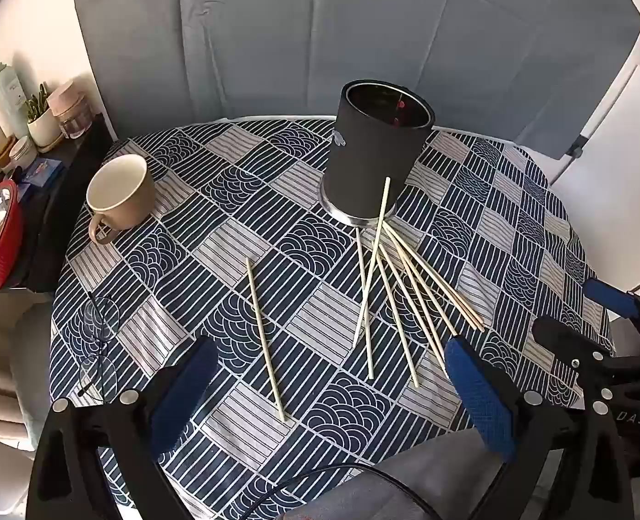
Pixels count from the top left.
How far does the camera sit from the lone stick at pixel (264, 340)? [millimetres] Somewhere near 292 mm.
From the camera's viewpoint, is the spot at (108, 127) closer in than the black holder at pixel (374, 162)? no
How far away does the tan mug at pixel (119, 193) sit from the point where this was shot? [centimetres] It's roughly 32.5 cm from the lens.
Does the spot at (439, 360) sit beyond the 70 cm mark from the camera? no
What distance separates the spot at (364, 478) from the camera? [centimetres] It's roughly 22.3 cm from the lens.
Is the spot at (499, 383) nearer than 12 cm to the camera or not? yes
